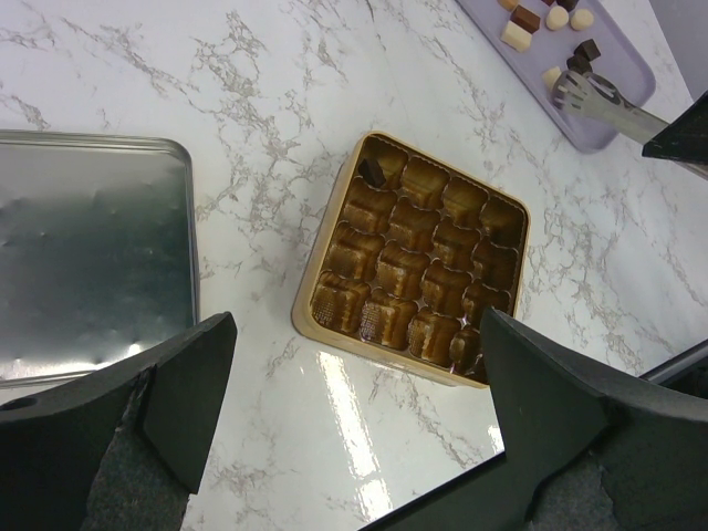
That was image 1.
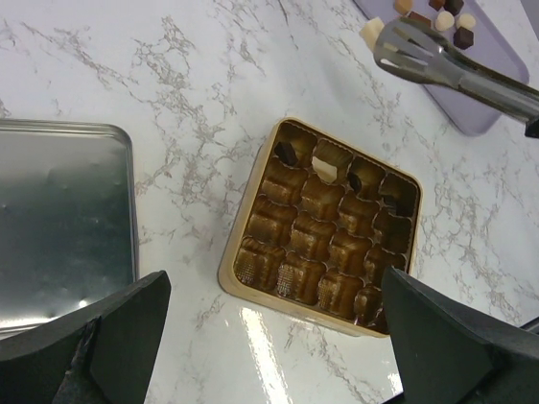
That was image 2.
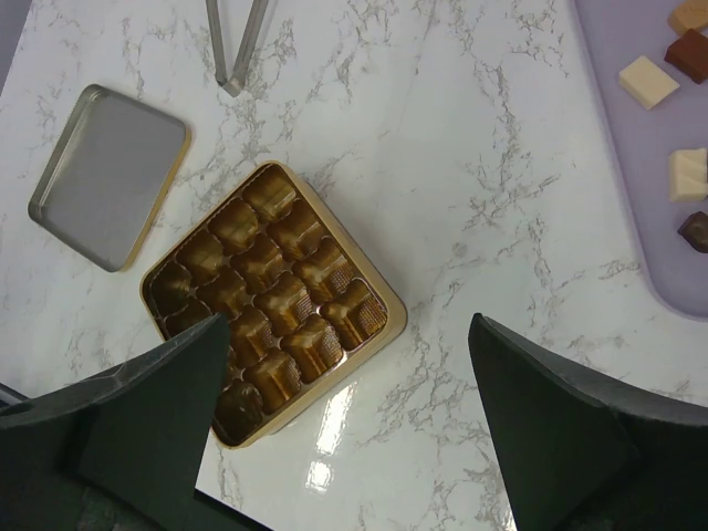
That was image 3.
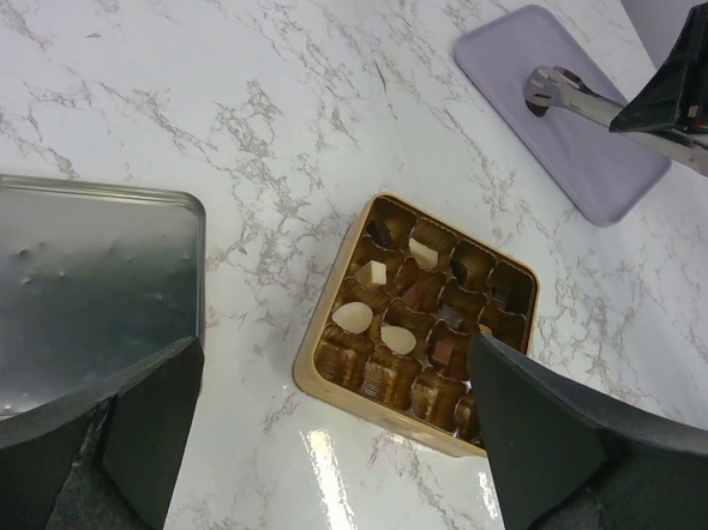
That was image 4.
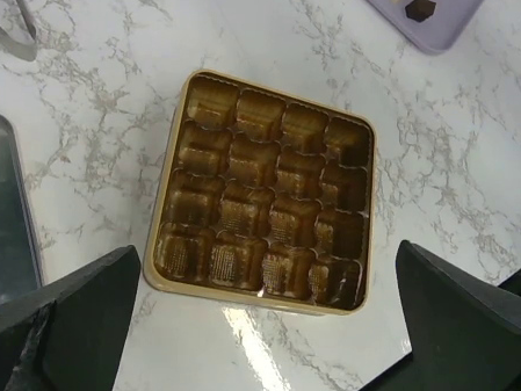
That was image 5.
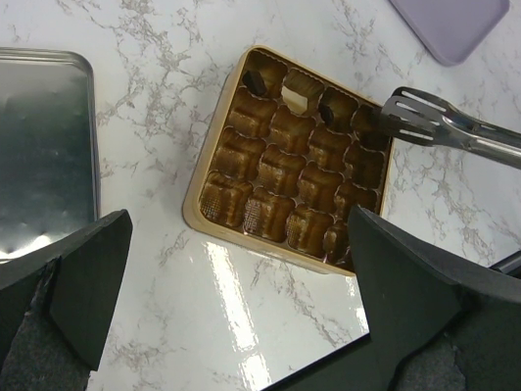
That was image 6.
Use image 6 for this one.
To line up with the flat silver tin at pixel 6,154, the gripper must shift left.
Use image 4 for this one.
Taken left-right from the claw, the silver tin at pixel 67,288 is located 20 cm left.
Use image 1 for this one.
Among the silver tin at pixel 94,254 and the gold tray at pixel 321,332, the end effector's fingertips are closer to the gold tray.
